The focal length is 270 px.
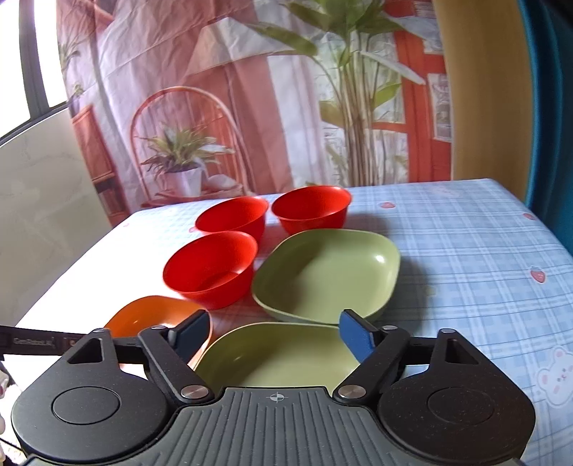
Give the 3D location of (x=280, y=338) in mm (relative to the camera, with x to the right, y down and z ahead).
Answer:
(3, 70, 208)

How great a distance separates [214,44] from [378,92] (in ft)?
1.351

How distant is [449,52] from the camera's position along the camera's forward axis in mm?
368

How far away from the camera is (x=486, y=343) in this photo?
185mm

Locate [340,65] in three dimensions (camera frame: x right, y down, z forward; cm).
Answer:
(13.7, -40.0, 47.0)

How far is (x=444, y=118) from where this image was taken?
45.4cm

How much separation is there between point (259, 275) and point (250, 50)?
0.539 m

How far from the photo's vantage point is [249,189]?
74.3cm

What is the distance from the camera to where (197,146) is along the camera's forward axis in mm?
702

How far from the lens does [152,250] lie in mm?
489

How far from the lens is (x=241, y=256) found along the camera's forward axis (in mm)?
353

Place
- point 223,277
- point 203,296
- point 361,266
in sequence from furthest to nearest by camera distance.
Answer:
point 223,277 > point 361,266 > point 203,296

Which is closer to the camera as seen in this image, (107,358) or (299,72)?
(107,358)

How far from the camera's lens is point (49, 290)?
17.90 inches

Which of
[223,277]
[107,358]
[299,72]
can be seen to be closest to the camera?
[107,358]

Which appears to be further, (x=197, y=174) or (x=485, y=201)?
(x=197, y=174)

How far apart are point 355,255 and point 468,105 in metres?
0.479

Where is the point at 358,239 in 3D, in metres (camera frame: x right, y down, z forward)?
(0.102, -0.014, 0.328)

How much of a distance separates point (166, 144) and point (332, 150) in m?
0.493

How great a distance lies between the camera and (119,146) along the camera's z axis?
0.788 meters

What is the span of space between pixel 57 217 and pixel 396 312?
1.377m

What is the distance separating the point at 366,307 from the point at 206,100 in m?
0.636

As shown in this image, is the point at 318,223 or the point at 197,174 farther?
the point at 197,174
